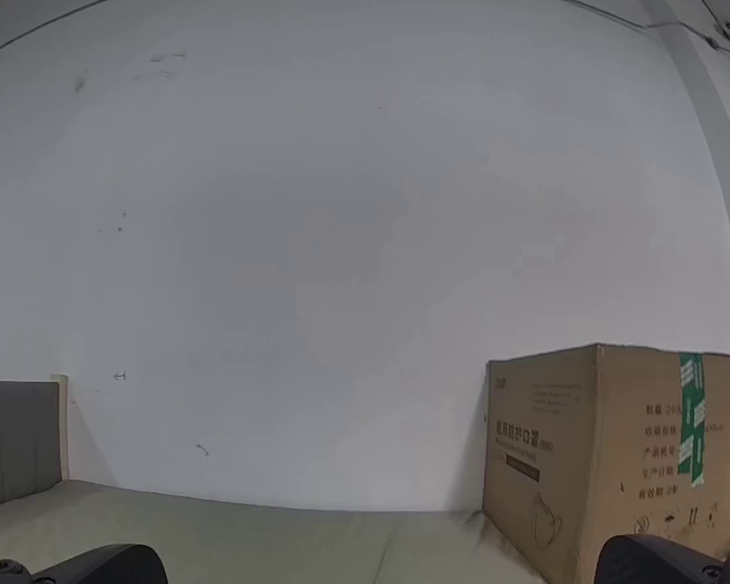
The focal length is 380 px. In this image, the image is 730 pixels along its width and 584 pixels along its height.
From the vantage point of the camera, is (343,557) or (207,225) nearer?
(343,557)

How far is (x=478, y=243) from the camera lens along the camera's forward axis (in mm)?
1285

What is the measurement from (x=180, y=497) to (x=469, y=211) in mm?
1381

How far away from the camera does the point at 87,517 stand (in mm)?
715

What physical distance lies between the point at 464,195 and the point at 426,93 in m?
0.50

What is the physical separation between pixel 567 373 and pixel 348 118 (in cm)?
118.3

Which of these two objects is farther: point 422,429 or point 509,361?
point 422,429

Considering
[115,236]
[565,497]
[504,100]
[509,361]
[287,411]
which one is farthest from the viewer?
[504,100]

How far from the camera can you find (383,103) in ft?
4.64

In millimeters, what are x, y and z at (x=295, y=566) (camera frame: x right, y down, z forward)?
(-151, 557, 634)

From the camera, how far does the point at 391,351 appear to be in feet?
3.88

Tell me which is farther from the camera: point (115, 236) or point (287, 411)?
point (115, 236)

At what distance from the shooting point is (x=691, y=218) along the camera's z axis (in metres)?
1.41

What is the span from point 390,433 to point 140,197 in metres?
1.25

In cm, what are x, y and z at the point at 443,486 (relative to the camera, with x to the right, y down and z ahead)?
(25.1, 61.2, 108.3)

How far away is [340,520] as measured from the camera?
37.32 inches

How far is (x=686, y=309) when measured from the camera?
4.229ft

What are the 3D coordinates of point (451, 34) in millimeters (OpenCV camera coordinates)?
(388, -1248, 1553)

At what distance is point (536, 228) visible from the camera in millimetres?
1315

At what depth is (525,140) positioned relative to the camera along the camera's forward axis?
1.41m

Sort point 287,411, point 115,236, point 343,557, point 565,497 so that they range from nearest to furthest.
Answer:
point 565,497
point 343,557
point 287,411
point 115,236

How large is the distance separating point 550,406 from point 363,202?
0.89 metres

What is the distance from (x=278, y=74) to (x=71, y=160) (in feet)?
3.18
